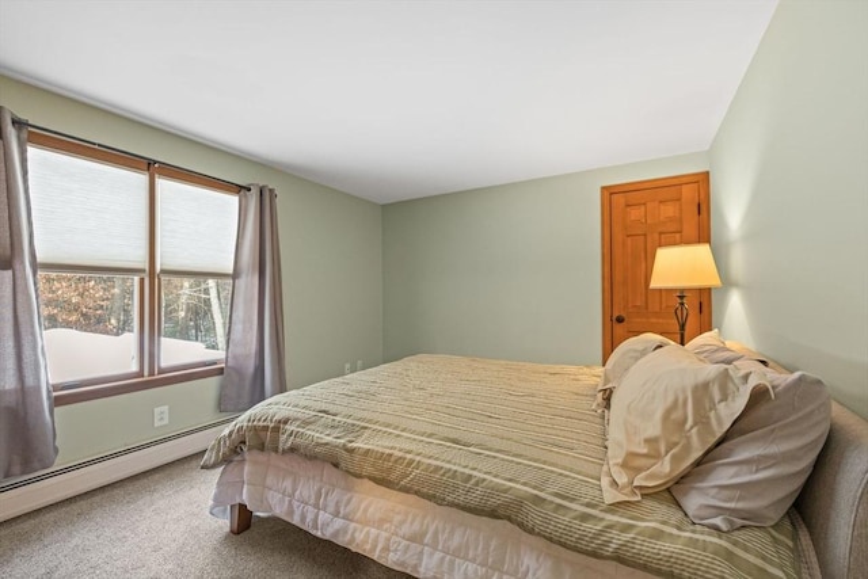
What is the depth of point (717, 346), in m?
1.593
